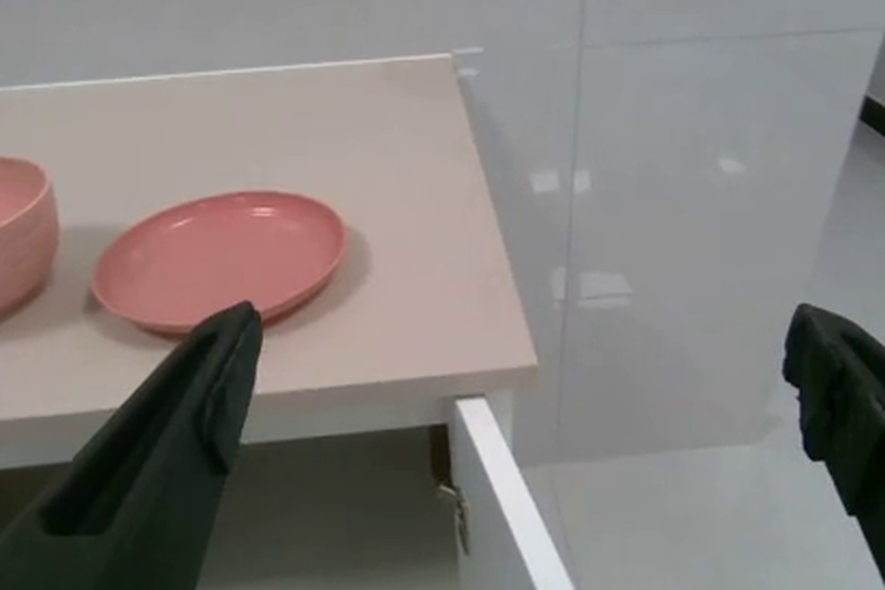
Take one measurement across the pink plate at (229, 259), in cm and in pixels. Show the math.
Real size ≈ 16.4 cm
Endpoints: (95, 279), (345, 242)
Apparent size = √((345 − 95)² + (279 − 242)²) = 253 px
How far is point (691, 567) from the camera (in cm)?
109.9
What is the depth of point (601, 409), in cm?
125.8
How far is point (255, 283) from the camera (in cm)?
47.9
